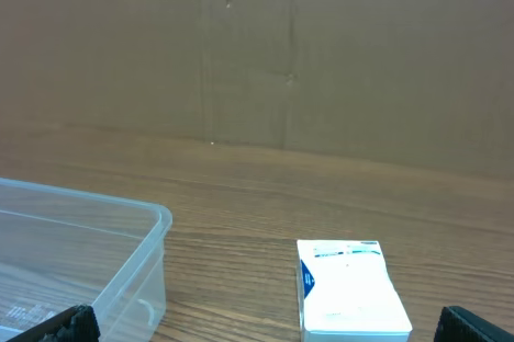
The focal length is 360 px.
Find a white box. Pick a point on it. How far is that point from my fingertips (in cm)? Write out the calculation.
Where the fingertips would meet: at (260, 326), depth ≈ 9.5 cm
White box: at (354, 319), depth ≈ 26.8 cm
Ahead = object depth − fingertip depth = 26.8 − 9.5 = 17.3 cm
Right of the fingertips ≈ 7.0 cm
Down from the fingertips ≈ 5.9 cm
Distance = √(ahead² + right² + down²) = √(17.3² + 7.0² + 5.9²) = 19.6 cm
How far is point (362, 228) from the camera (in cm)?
43.7
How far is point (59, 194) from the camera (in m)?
0.295
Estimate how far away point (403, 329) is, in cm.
26.2
